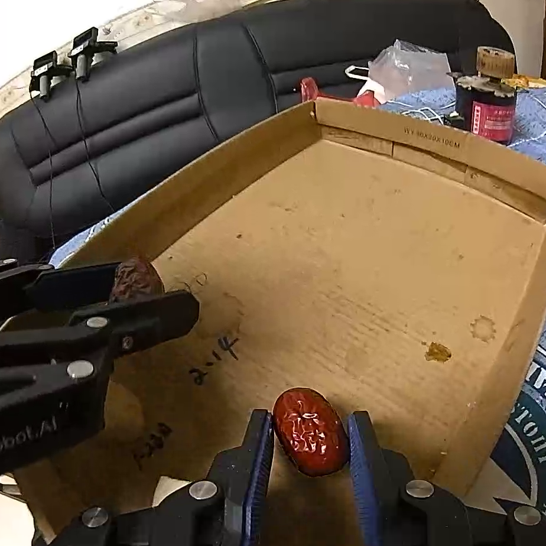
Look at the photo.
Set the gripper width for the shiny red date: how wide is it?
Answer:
2.2 centimeters
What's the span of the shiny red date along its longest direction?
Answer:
3.2 centimeters
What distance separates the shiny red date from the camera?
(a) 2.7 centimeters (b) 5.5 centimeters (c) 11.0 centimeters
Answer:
(c)
